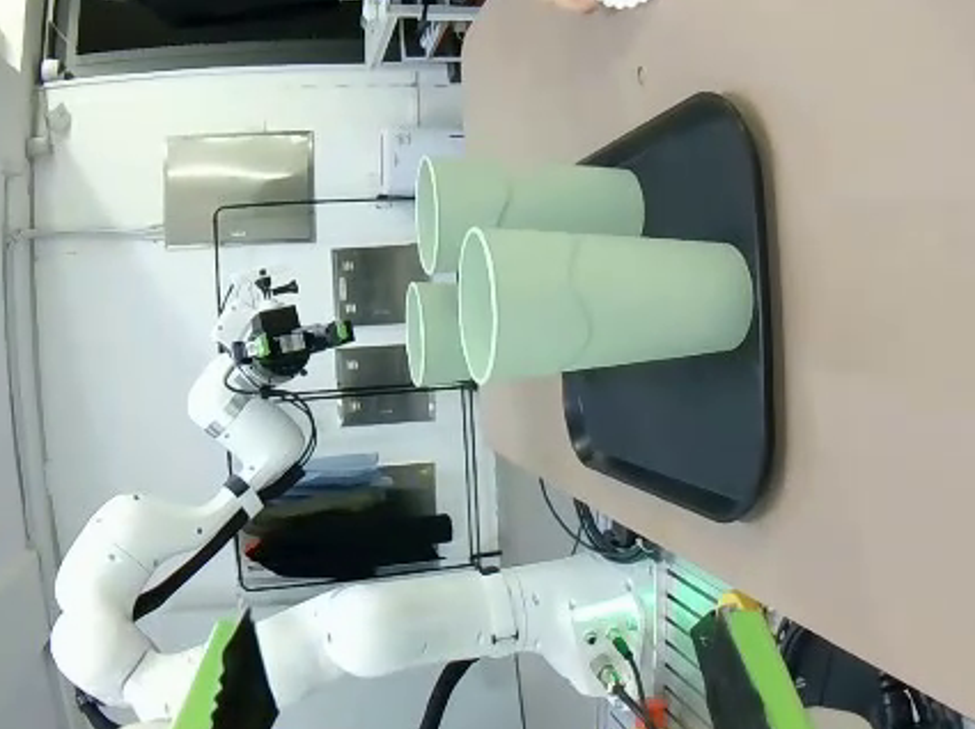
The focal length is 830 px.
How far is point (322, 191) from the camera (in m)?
4.291
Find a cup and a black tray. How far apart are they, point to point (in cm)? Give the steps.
Cup: pixel (462, 193), depth: about 55.2 cm
Black tray: pixel (677, 429), depth: about 57.0 cm
Difference in the image plane: about 22.0 cm
Depth difference = 57.0 - 55.2 = 1.8 cm
Total distance = sqrt(difference in the image plane^2 + depth difference^2) = sqrt(22.0^2 + 1.8^2) = 22.1 cm
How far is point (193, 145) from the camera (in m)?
4.129
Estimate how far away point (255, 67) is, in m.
4.175
